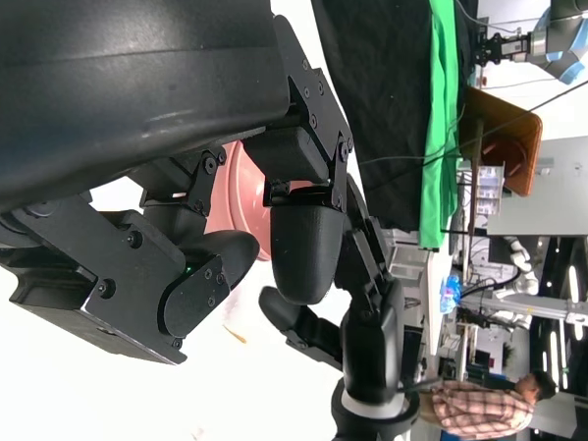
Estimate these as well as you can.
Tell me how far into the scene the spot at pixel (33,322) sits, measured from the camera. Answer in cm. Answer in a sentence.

The spot at pixel (33,322) has a depth from the camera of 21.1 centimeters.

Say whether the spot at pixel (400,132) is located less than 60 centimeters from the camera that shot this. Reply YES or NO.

NO.

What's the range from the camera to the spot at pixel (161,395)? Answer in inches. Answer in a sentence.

The depth of the spot at pixel (161,395) is 11.9 inches.

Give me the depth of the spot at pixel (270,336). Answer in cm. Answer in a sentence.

The spot at pixel (270,336) has a depth from the camera of 45.6 centimeters.

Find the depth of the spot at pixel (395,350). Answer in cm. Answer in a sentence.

From the lens, the spot at pixel (395,350) is about 27.2 centimeters away.

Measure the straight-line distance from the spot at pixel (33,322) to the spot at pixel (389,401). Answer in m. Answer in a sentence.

Measured in 3D, the distance from the spot at pixel (33,322) to the spot at pixel (389,401) is 0.238 meters.

